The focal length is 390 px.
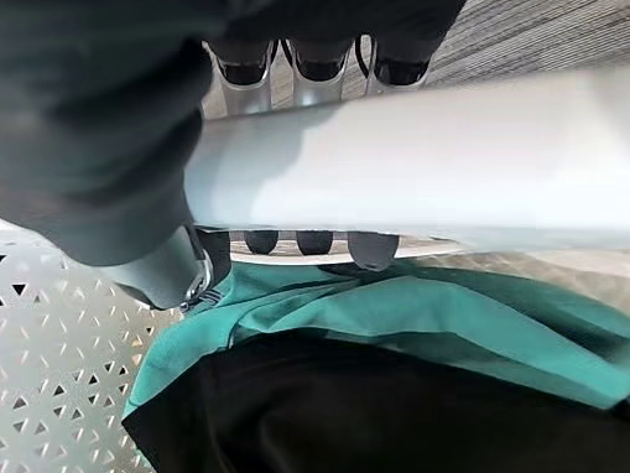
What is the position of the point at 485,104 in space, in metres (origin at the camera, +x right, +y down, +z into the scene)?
(0.026, -0.020, 0.064)

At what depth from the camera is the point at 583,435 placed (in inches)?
5.06

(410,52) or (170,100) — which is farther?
(410,52)

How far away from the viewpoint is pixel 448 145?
0.064m

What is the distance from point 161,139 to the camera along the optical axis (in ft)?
0.192

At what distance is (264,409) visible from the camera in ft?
0.497

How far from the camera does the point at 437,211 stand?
0.226ft

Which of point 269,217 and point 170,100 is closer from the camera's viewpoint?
point 170,100

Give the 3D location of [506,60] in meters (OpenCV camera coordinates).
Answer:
(0.251, -0.233, 0.550)

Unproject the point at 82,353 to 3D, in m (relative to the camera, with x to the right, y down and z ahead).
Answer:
(-0.108, 0.054, 0.171)

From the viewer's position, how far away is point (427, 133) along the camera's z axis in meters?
0.065

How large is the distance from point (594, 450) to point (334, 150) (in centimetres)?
12.9

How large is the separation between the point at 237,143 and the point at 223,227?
23 mm

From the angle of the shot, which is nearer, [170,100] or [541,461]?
[170,100]

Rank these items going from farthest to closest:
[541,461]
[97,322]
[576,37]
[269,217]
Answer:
[576,37], [97,322], [541,461], [269,217]

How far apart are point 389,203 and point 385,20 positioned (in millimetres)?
29

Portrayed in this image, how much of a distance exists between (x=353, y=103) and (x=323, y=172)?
0.013 metres

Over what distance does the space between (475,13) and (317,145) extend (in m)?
0.610

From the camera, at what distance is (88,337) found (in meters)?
0.174

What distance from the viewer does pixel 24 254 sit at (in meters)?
0.144

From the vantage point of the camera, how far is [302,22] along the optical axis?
5.9cm

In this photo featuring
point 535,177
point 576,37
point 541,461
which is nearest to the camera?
point 535,177

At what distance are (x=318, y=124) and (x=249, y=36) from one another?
0.061 feet
